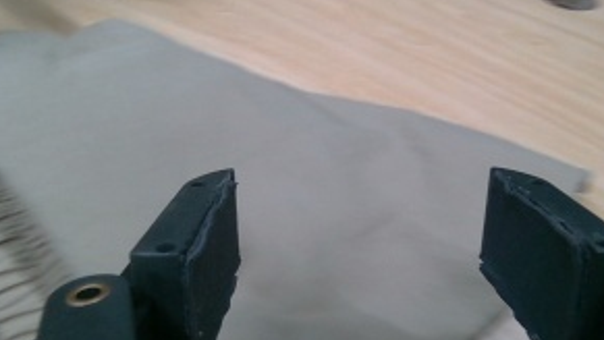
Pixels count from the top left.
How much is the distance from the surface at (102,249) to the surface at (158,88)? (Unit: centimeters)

About 10.6 centimeters

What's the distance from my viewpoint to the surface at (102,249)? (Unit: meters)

About 0.188 meters

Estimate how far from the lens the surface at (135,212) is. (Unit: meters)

About 0.202 meters

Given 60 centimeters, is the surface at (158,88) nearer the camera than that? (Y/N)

Y

